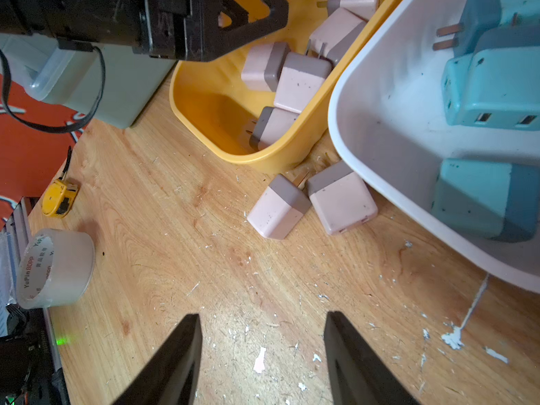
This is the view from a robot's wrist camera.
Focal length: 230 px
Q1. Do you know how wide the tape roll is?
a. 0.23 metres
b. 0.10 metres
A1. b

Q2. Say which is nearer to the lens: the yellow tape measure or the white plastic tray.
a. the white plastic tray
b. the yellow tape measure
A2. a

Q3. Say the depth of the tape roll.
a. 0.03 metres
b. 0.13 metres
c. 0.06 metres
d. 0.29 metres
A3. d

